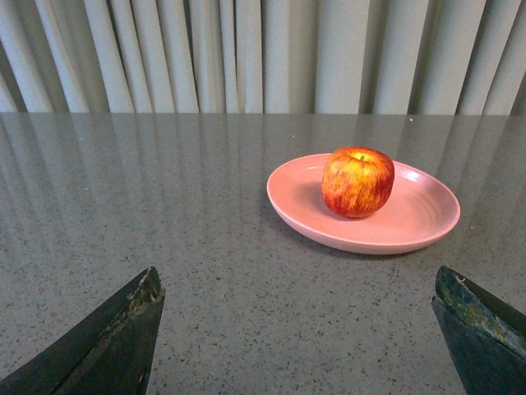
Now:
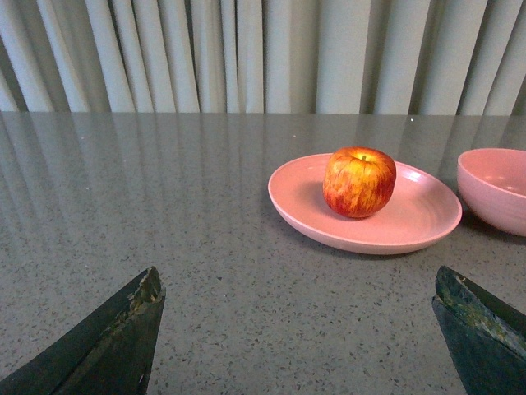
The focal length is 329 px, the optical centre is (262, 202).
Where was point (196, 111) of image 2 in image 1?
[195, 111]
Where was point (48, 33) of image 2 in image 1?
[47, 34]
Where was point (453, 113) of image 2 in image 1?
[452, 113]
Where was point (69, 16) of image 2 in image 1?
[68, 17]
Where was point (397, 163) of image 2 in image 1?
[395, 163]
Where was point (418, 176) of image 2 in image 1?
[417, 176]
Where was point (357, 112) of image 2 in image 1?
[356, 112]
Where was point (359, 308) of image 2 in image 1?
[357, 308]
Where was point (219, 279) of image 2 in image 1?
[218, 279]
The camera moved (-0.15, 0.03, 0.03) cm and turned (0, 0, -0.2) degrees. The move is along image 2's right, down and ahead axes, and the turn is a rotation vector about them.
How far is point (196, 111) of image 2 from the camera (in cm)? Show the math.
Same point in image 1: (195, 111)
Lens distortion: small
Corrected for the turn = (195, 111) rotated by (0, 0, 0.2) degrees = (195, 111)
Shift in x = 195 - 196 = -1 px, too small to triangulate
Depth by eye ≈ 72.7 cm
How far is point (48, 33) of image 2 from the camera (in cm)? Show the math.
Same point in image 1: (47, 34)
Lens distortion: small
Corrected for the turn = (47, 34) rotated by (0, 0, 0.2) degrees = (48, 33)
Shift in x = 48 - 48 = 0 px, too small to triangulate
Depth by eye ≈ 62.7 cm
